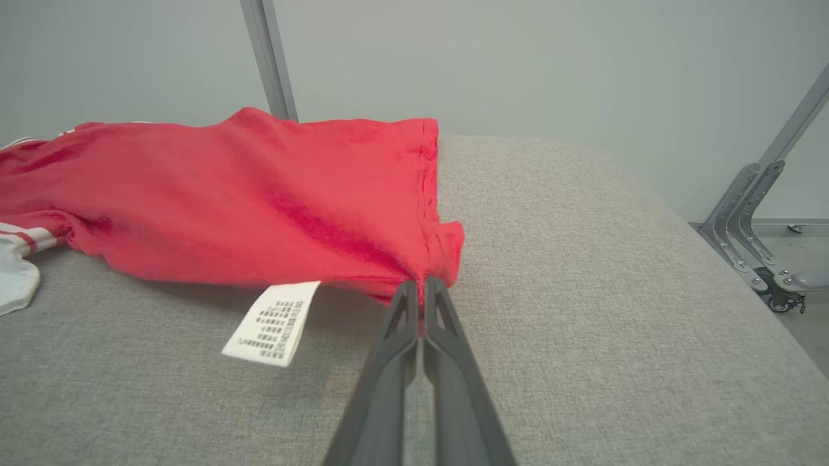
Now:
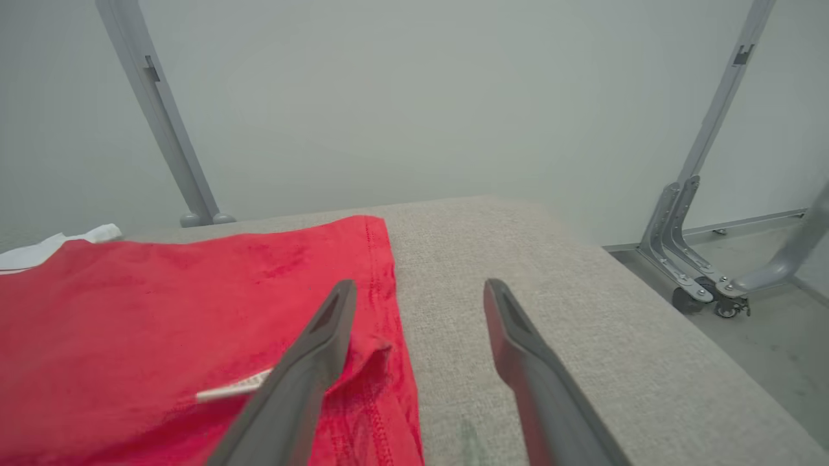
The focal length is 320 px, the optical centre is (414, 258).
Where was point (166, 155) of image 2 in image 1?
[261, 72]
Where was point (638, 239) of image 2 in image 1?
[703, 219]
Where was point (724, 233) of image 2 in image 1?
[799, 231]
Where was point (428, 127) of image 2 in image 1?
[507, 69]
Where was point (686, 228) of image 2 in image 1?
[758, 217]
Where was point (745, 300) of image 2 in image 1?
[801, 297]
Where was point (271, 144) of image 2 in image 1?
[354, 71]
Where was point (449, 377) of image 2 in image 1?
[507, 253]
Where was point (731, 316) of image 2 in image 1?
[783, 310]
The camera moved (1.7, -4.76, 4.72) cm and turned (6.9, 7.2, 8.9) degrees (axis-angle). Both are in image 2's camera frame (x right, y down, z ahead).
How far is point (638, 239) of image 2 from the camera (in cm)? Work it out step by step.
Match in image 1: (703, 219)
Lens distortion: too large to triangulate
Depth by eye ~ 76.7 cm
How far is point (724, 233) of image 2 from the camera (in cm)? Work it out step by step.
Match in image 1: (799, 231)
Lens distortion: too large to triangulate
Depth by eye ~ 90.5 cm
